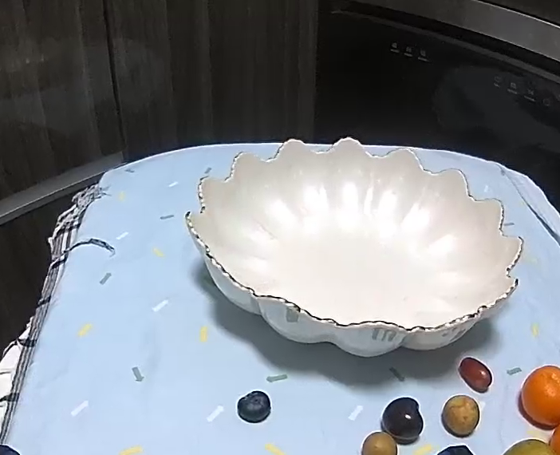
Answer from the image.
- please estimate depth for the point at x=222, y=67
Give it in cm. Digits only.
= 81.5
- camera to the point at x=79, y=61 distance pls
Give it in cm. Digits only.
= 62.6
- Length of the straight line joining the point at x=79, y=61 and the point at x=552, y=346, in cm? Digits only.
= 66.5
